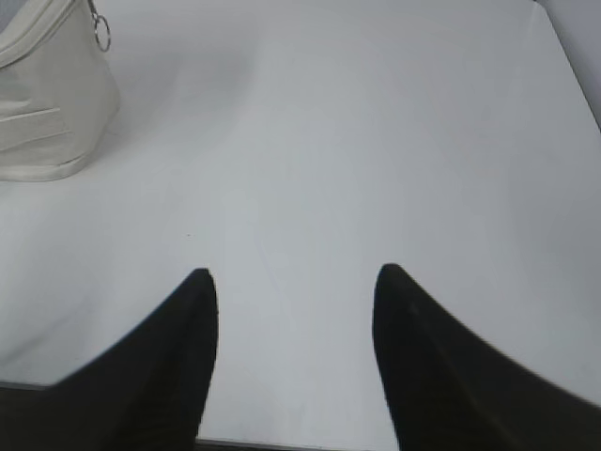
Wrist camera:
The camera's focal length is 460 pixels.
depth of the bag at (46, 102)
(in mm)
Depth: 363 mm.
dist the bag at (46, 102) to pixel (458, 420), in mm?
Just about 388 mm.
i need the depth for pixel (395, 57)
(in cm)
Looks like 53.5 cm.
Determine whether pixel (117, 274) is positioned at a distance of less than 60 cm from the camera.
Yes.
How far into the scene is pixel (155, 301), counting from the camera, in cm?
Its depth is about 35.7 cm.
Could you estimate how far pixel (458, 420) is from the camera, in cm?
Pixel (458, 420) sits about 6.6 cm away.
